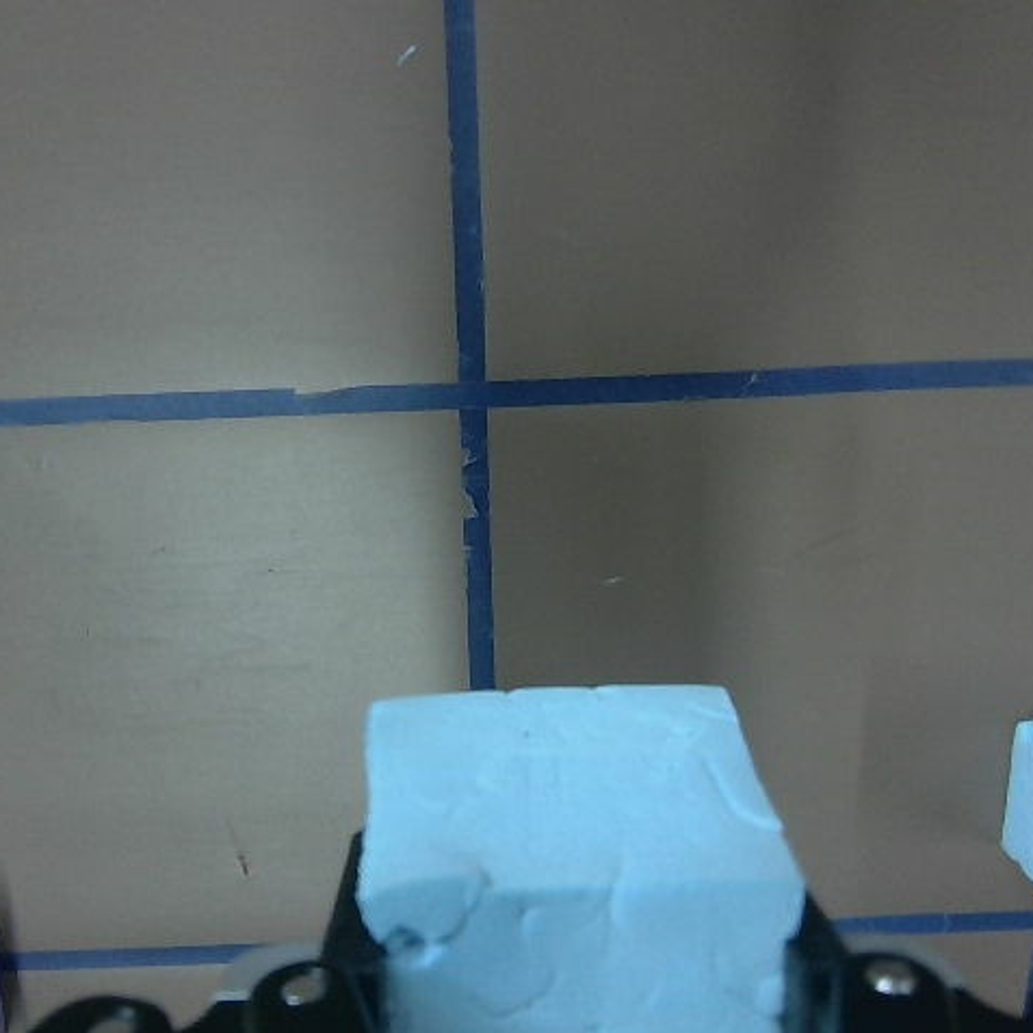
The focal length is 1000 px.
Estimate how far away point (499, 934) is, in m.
0.13
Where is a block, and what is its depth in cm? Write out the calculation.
Position in the image: (579, 871)
Endpoints: (362, 862), (793, 862)
Size in pixels = 793 − 362 = 431 px
Physical size ≈ 5.9 cm
Distance = focal length × physical size ÷ size in pixels = 1000 × 5.9 ÷ 431 = 13.7 cm
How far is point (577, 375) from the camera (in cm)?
36.0
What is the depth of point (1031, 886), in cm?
42.6
